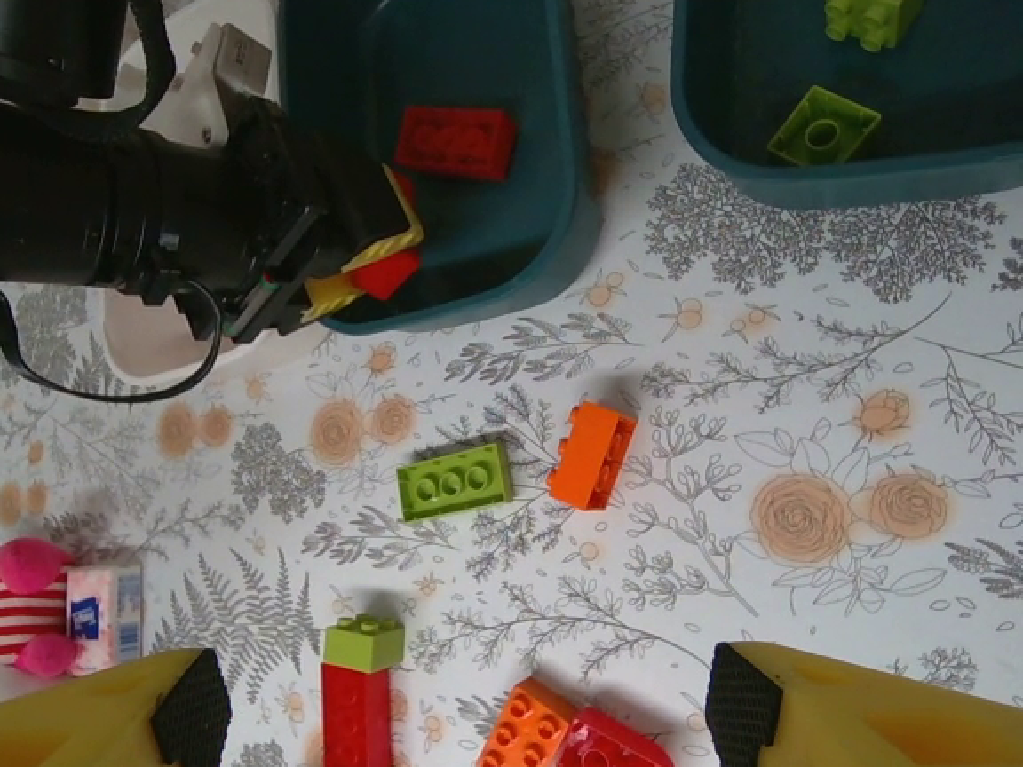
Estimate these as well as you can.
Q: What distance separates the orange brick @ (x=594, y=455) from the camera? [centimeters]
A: 31.6 centimeters
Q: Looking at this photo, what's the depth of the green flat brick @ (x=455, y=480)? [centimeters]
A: 37.7 centimeters
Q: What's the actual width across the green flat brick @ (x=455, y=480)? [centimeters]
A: 3.2 centimeters
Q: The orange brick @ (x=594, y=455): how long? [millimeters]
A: 48 millimeters
